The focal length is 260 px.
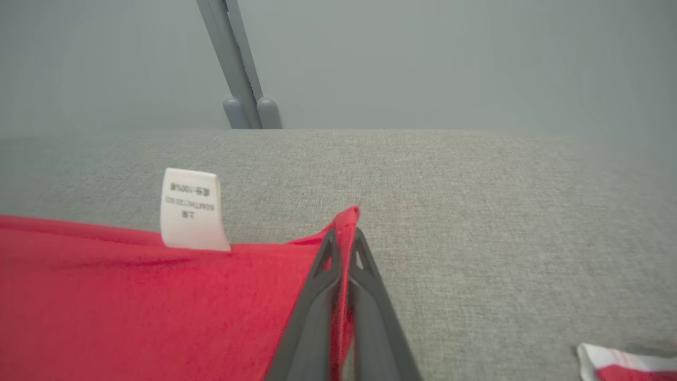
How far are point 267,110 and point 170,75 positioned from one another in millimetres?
192

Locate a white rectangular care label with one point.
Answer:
(190,209)

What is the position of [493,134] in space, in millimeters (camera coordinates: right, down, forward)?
(135, -66, 225)

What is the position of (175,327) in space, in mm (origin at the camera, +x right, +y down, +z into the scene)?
(-66, 48, 105)

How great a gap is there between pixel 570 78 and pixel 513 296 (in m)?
0.527

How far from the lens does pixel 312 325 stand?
63 millimetres

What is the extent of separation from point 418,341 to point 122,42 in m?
0.650

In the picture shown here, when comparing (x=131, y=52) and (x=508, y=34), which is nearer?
(x=508, y=34)

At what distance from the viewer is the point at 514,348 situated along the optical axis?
103 mm

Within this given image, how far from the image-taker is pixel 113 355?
3.93 inches

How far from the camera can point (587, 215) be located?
0.494 ft

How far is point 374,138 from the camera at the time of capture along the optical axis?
0.729 ft

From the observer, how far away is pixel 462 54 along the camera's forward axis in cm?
42.8

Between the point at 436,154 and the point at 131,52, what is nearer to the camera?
the point at 436,154

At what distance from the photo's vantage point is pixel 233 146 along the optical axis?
213mm

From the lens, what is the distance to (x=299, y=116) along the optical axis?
549mm

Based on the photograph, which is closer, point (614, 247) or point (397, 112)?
point (614, 247)

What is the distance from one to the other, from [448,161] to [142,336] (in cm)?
20.1
